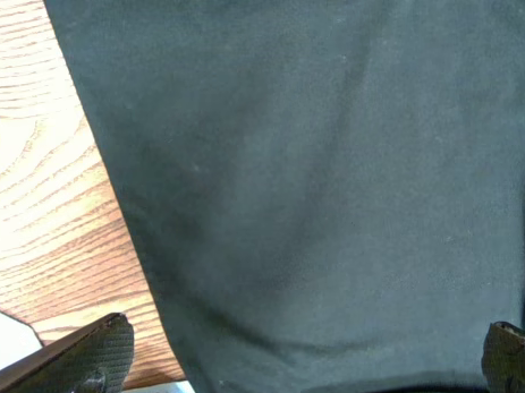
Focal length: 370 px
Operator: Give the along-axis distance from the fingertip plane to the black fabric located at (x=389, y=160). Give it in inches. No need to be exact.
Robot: 7
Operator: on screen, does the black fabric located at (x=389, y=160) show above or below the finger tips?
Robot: Above
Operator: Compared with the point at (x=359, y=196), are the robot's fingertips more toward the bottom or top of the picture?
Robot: Bottom
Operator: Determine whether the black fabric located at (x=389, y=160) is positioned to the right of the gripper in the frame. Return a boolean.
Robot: True
